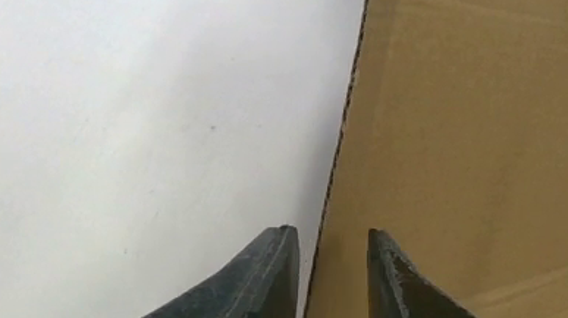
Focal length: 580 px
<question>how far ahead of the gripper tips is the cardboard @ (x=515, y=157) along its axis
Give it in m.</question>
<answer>about 0.052 meters</answer>
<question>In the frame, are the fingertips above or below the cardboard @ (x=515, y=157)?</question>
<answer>below</answer>
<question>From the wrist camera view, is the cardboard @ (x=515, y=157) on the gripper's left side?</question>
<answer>no</answer>
